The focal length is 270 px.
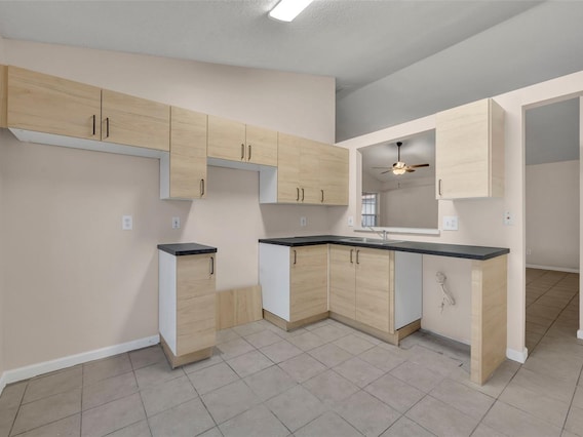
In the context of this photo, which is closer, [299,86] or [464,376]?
[464,376]

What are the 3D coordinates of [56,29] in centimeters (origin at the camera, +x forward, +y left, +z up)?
(196, 166, 134)

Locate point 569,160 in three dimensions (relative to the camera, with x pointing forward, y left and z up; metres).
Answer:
(5.78, -6.00, 1.25)

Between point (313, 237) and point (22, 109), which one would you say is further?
point (313, 237)

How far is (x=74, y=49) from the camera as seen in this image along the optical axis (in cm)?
219

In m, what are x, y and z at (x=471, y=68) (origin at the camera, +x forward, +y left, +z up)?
(3.38, -2.26, 1.88)

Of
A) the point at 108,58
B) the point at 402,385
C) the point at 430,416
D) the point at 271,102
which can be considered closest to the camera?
the point at 430,416

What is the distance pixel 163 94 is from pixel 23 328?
219 cm

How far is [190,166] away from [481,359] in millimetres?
2698

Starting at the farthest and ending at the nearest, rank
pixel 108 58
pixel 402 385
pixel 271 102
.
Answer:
1. pixel 271 102
2. pixel 108 58
3. pixel 402 385

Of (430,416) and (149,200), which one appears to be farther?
(149,200)

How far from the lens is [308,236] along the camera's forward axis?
3669 millimetres

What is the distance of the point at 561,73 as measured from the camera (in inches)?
128

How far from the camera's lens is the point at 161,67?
102 inches

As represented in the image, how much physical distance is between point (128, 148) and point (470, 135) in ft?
8.98

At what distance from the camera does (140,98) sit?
2154 mm

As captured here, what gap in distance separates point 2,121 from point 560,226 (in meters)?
8.91

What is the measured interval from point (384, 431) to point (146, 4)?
119 inches

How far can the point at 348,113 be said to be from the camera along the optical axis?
5.16 meters

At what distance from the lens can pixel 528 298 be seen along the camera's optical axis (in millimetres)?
3971

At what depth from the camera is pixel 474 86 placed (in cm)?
370

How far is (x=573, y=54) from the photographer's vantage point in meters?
2.95

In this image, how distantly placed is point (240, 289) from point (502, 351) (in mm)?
2453
